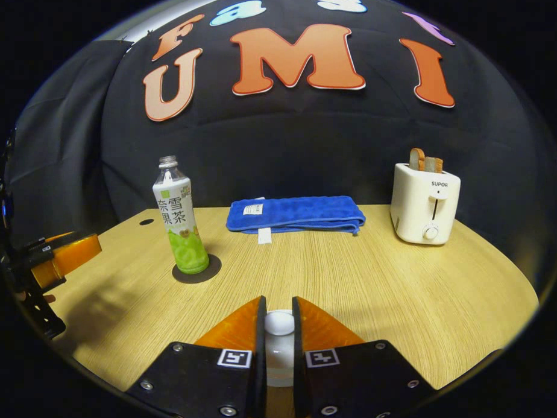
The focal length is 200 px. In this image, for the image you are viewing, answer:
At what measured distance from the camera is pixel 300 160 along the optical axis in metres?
0.588

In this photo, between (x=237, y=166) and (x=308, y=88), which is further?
(x=237, y=166)

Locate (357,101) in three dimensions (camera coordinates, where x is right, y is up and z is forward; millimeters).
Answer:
(232, 361, 455)

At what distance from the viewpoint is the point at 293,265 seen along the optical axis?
33.9 centimetres

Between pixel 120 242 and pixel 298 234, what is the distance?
53.1 cm

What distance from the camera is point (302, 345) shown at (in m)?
0.076

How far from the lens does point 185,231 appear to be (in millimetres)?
284

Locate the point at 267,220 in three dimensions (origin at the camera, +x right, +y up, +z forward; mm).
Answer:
(-29, -35, 523)

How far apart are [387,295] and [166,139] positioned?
2.682ft

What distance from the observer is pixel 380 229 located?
1.472 feet

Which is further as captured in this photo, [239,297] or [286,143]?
[286,143]

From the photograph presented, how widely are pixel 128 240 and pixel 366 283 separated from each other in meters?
0.618

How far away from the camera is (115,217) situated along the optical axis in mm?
647

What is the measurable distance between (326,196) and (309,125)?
0.877ft

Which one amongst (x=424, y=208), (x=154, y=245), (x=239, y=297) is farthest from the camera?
(x=154, y=245)

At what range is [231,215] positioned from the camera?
585 mm

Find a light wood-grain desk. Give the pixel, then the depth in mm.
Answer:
[371,283], 260 mm

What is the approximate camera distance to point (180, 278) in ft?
0.967
